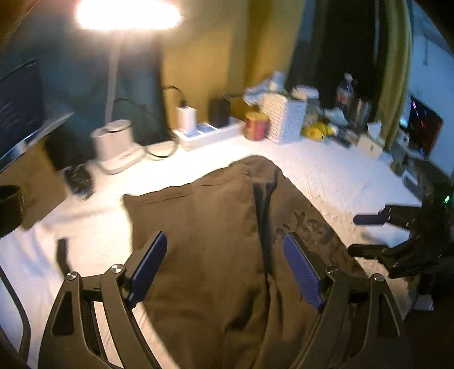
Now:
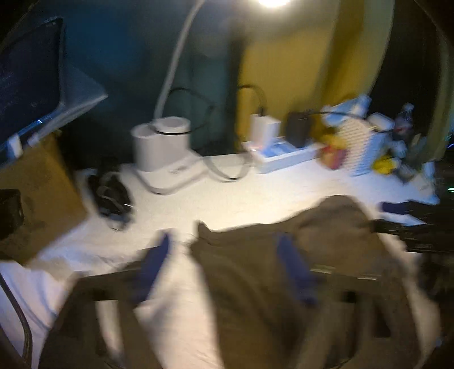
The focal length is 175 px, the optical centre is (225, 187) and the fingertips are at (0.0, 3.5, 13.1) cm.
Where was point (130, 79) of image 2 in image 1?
[86, 98]
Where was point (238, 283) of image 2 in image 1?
[155, 228]
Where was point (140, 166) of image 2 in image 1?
[99, 157]
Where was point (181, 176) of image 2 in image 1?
[126, 160]
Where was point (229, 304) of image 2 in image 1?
[148, 244]
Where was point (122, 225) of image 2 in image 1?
[86, 197]
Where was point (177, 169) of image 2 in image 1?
[124, 156]
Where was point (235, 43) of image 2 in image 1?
[155, 58]
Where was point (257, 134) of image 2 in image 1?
[181, 121]
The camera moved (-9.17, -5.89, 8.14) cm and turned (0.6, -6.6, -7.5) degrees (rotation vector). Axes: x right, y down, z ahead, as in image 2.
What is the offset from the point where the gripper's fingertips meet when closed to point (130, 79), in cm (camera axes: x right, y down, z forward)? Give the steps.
Same point in image 1: (86, 98)
Lens distortion: too large to triangulate
Estimated depth: about 17.8 cm
Right of the camera: about -13.2 cm
Down from the camera: about -14.9 cm
Offset = (right, down, depth) - fingertips = (-13.2, -14.9, 17.8) - (0.0, 3.5, 13.1) = (-13.2, -18.4, 4.7) cm
Would the fingertips close on that exact spot? no
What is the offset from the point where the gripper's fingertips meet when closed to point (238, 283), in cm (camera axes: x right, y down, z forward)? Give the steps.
Same point in image 1: (155, 228)
Lens distortion: too large to triangulate
Estimated depth: about 15.0 cm
Right of the camera: about 1.2 cm
Down from the camera: about 9.2 cm
Offset = (right, down, depth) - fingertips = (1.2, 9.2, 15.0) - (0.0, 3.5, 13.1) = (1.2, 5.7, 1.9) cm
Would the fingertips close on that exact spot? no
